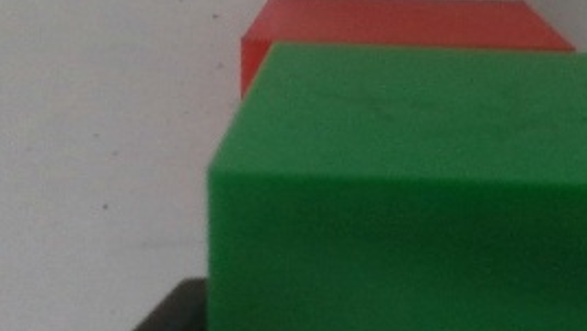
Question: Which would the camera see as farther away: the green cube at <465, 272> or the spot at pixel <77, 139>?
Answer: The spot at pixel <77, 139>

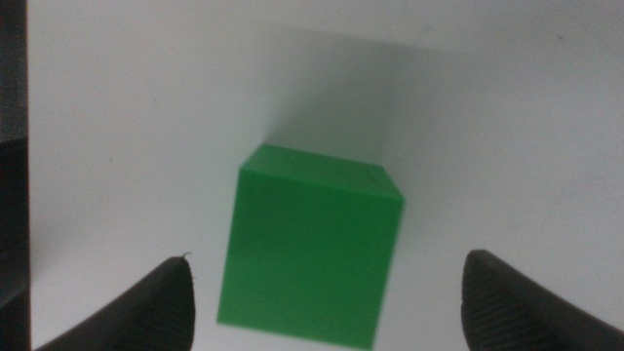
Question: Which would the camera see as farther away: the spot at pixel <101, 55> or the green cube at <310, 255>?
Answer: The spot at pixel <101, 55>

